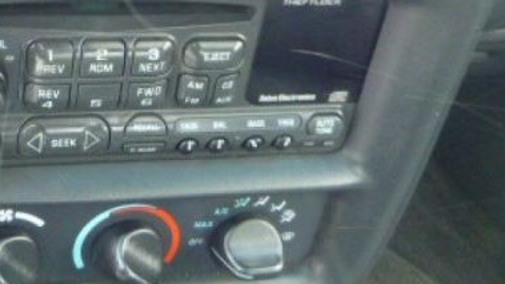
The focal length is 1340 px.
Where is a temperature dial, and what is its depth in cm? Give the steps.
Position in the image: (132, 255)
Edges: (103, 231), (159, 279)
Apparent size = √((159 - 103)² + (279 - 231)²) = 74 px
Physical size ≈ 3.4 cm
Distance = focal length · physical size / apparent size = 1340 · 3.4 / 74 = 61.6 cm
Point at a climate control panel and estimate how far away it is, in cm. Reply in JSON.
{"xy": [115, 244], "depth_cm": 61.5}
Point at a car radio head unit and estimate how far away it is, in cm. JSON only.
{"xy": [141, 78], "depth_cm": 58.4}
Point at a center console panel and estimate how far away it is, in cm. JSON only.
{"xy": [127, 38], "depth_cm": 57.7}
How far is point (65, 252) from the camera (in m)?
0.636
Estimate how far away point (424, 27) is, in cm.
60.6
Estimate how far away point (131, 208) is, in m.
0.621
